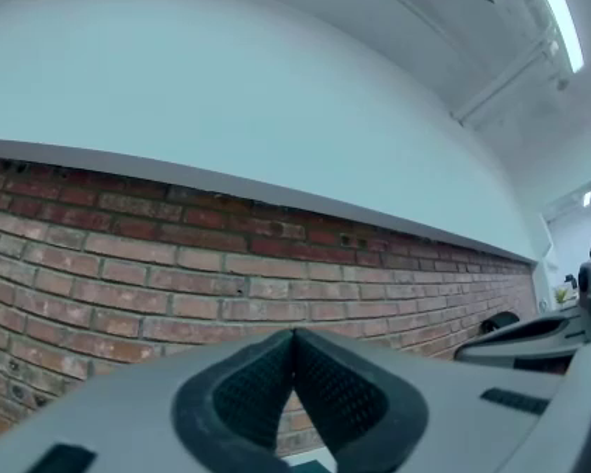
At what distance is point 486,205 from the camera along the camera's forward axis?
3.805 feet

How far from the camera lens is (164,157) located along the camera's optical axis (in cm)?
38.8

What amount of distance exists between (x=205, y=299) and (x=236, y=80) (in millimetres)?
640

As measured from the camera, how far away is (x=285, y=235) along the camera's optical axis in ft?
1.989

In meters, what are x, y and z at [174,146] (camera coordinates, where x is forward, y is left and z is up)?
(0.404, 0.265, 0.196)

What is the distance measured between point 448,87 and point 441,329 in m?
2.277

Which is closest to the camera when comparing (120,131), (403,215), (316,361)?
(316,361)

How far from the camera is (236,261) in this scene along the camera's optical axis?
1.720 ft

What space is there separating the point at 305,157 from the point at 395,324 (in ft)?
2.021

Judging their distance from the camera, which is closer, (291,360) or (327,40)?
(291,360)

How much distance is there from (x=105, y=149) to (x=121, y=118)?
0.315 feet

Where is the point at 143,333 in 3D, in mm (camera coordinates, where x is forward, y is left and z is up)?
(383, 329, -215)

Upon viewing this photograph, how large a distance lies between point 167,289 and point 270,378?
44.9 centimetres

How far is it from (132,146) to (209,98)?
0.816ft

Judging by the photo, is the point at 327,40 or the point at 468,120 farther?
the point at 468,120

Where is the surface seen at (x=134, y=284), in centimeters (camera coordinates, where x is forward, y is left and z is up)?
(40.6, 36.4, -11.2)

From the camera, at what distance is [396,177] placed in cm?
71.7

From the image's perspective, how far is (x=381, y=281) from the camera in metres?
0.700

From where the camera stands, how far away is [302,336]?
101 mm

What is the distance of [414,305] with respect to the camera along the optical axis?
28.88 inches

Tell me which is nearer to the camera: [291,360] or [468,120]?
[291,360]

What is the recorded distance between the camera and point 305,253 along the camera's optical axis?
614 millimetres

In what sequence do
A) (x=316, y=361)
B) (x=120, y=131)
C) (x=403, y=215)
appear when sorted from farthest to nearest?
(x=403, y=215) → (x=120, y=131) → (x=316, y=361)
